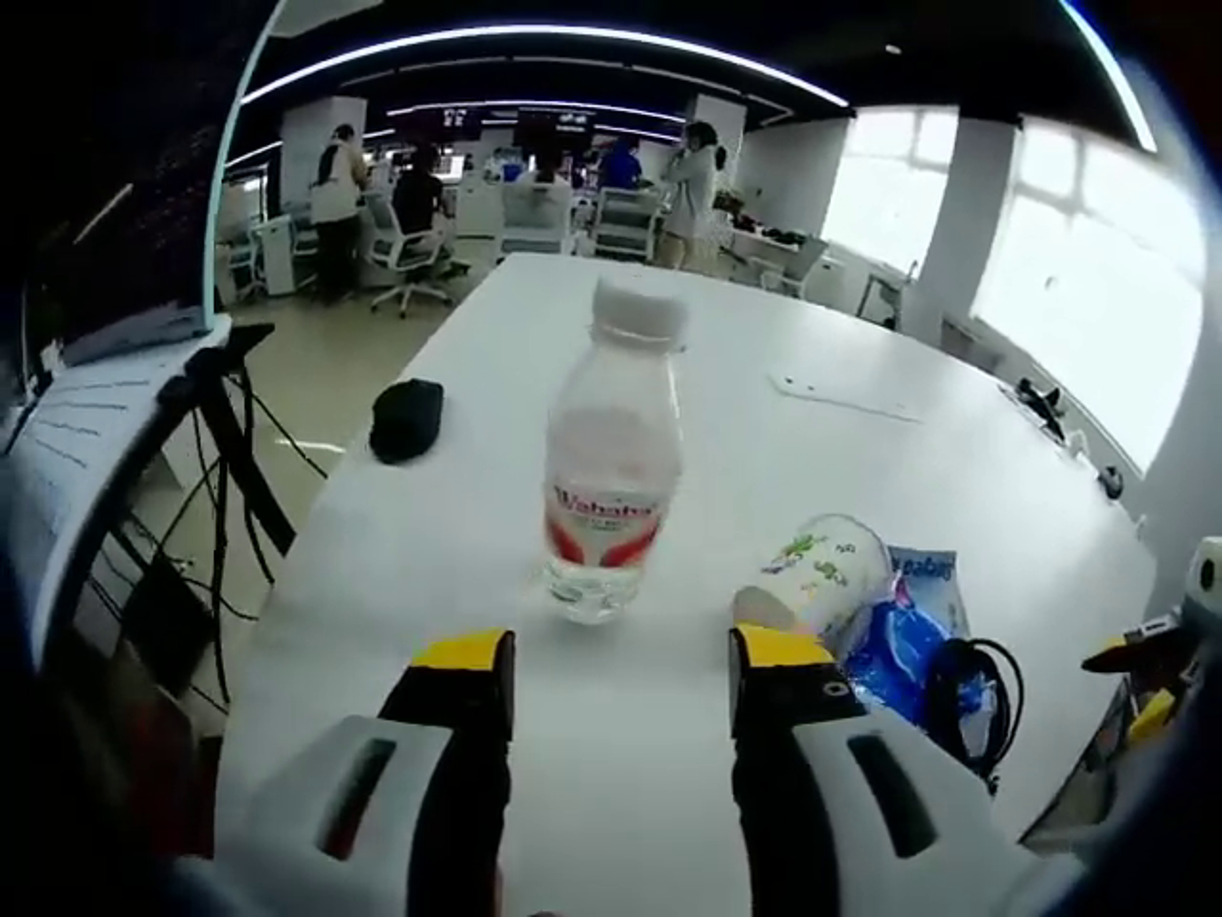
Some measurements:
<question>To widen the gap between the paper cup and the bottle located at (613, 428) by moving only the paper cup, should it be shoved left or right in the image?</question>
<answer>right</answer>
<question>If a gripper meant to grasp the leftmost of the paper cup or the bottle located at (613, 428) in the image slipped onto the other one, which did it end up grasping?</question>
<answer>the paper cup</answer>
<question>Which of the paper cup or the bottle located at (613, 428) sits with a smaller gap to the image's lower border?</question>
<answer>the paper cup</answer>
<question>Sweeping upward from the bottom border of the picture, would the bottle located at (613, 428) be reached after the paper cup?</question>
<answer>yes</answer>
